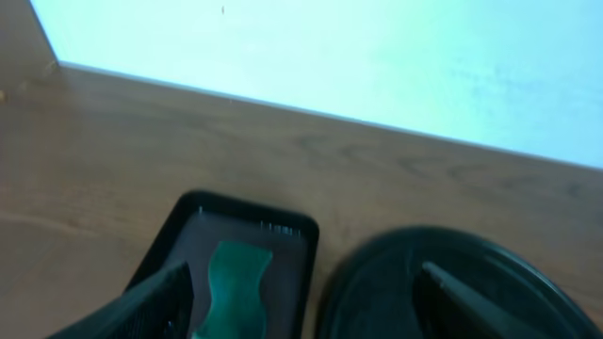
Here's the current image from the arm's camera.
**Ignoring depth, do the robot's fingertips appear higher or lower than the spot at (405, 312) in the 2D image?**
higher

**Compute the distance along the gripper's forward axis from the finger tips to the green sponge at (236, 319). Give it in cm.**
14.3 centimeters

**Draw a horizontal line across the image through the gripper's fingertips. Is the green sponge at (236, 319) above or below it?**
below

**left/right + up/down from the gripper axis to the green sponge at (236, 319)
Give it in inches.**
left by 2.7 inches, down by 8.0 inches

